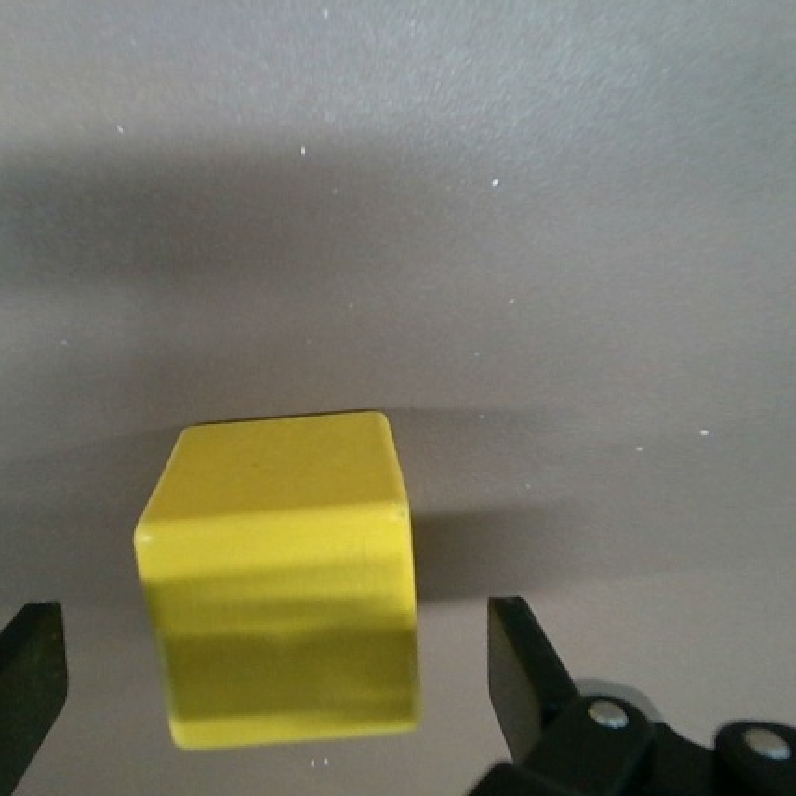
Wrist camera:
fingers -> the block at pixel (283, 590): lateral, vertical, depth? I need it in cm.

Right: 0.3 centimetres, then up: 1.8 centimetres, then back: 2.7 centimetres

